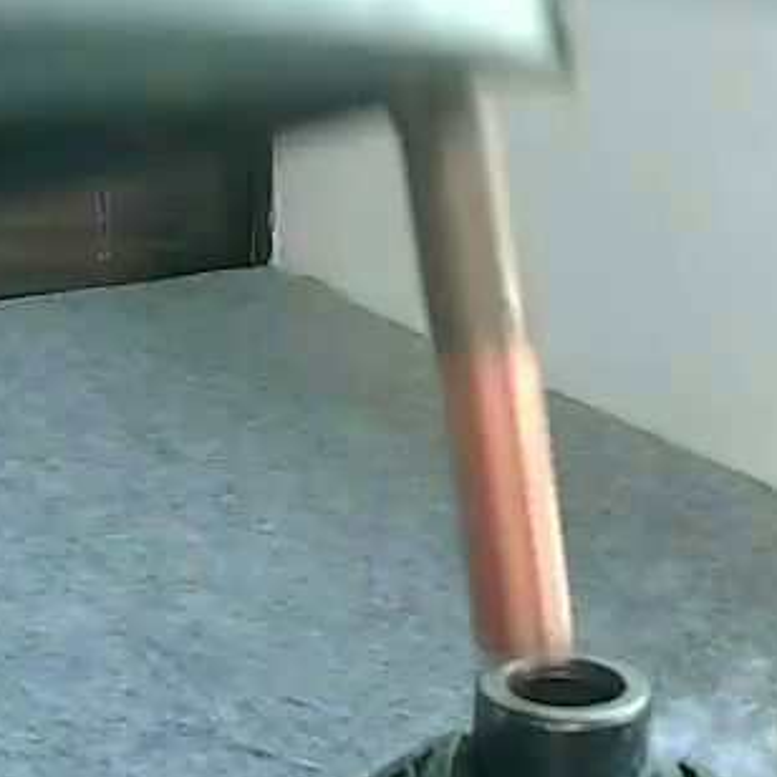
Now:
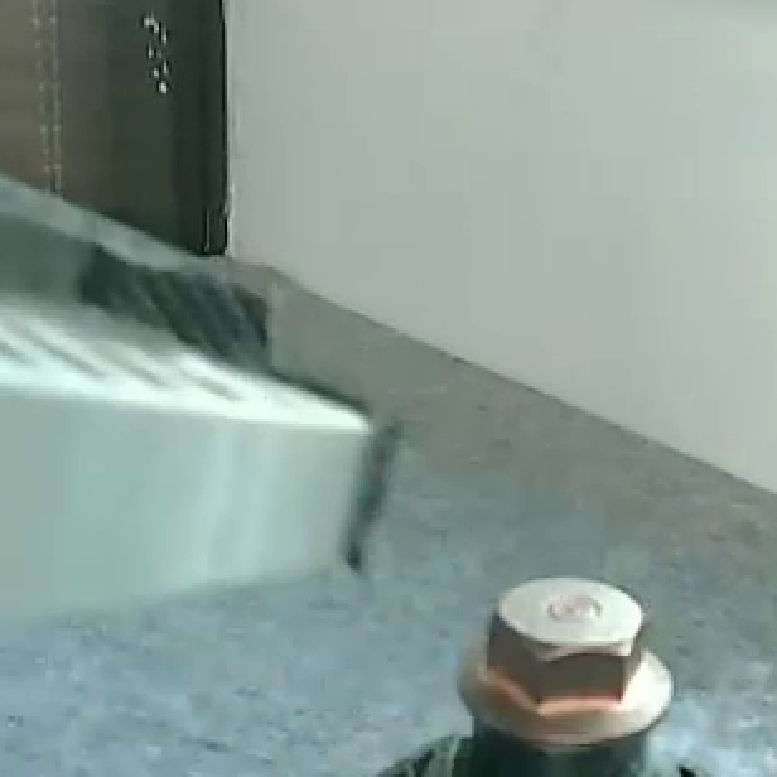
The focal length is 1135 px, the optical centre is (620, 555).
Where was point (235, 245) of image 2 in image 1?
[280, 256]
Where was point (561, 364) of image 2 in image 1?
[601, 375]
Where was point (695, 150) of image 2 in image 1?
[737, 162]
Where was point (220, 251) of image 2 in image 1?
[265, 261]
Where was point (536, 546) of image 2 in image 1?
[576, 556]
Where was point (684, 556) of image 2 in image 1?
[724, 567]
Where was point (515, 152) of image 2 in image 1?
[558, 164]
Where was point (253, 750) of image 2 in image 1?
[298, 758]
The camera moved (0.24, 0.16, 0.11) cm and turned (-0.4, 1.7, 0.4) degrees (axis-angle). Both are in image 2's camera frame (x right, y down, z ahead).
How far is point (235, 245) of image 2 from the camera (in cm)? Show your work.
Same point in image 1: (280, 256)
Lens distortion: small
With the camera's turn undone = (280, 256) rotated by (0.4, -1.7, -0.4) degrees = (240, 247)
Parallax in x = 240 - 235 = 5 px, too small to triangulate
Depth ≈ 73.3 cm
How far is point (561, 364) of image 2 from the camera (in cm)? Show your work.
Same point in image 1: (601, 375)
Lens distortion: small
With the camera's turn undone = (601, 375) rotated by (0.4, -1.7, -0.4) degrees = (566, 367)
Parallax in x = 566 - 561 = 5 px, too small to triangulate
Depth ≈ 59.1 cm
